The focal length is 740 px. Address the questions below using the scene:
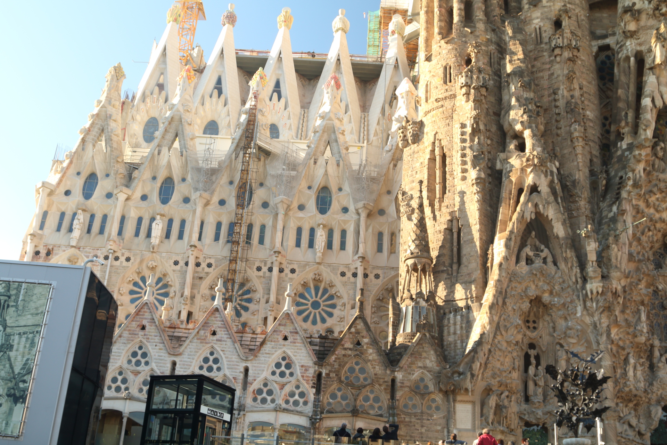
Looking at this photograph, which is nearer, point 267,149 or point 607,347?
point 607,347

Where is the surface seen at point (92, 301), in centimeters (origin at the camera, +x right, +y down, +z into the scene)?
(-514, 167, 1566)

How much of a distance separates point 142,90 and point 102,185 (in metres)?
10.2

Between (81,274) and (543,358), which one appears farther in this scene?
(543,358)

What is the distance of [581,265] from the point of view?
24484 mm

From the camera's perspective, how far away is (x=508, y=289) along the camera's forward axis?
78.2 ft

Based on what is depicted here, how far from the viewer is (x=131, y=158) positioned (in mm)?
38000

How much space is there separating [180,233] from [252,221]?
3282 millimetres

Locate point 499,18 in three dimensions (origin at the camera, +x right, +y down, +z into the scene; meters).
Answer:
(6.79, -8.33, 30.11)

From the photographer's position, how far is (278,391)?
22938 millimetres

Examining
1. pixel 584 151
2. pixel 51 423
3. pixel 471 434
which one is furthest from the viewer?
pixel 584 151

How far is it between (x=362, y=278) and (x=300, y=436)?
10745 mm

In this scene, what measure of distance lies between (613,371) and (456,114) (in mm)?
10753

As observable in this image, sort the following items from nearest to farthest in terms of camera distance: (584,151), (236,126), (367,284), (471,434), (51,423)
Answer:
(51,423) → (471,434) → (584,151) → (367,284) → (236,126)

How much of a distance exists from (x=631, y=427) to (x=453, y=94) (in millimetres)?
13352

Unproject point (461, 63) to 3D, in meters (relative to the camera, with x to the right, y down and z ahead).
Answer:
(5.03, -6.22, 28.80)

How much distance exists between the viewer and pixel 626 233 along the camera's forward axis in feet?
80.8

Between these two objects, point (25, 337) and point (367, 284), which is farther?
point (367, 284)

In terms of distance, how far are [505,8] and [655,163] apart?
381 inches

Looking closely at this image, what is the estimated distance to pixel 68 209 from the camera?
32.9 meters

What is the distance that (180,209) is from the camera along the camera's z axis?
33.2 metres

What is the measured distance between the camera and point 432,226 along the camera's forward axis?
26.6 m

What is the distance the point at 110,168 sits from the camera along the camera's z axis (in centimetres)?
3394
